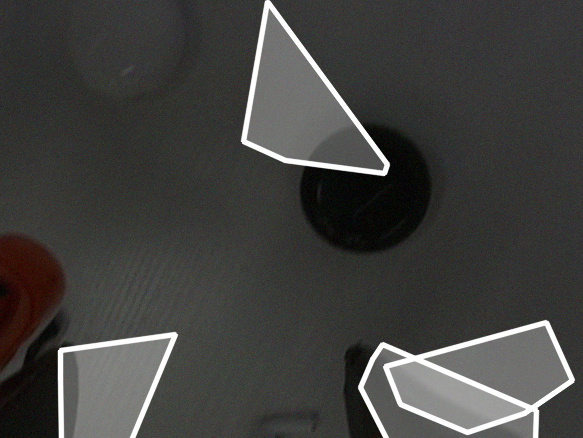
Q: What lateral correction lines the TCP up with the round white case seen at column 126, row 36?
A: 3.4 centimeters left.
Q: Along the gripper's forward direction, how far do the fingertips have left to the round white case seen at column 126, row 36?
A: 15.6 centimeters.
